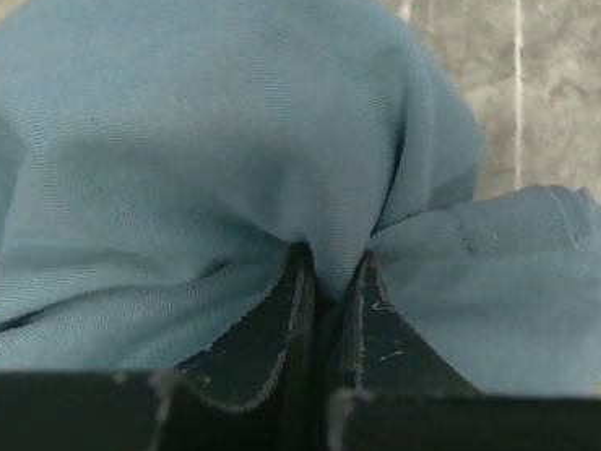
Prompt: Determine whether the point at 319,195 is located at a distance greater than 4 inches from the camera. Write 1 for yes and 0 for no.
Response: 1

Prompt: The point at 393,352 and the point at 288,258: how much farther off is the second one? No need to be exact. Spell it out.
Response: two inches

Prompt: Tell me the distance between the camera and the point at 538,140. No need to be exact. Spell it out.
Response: eleven inches

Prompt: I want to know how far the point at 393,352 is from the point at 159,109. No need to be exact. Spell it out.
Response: three inches

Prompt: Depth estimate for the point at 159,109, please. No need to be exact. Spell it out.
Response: five inches

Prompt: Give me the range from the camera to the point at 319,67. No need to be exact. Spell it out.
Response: six inches

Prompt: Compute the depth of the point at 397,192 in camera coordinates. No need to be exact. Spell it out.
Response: six inches

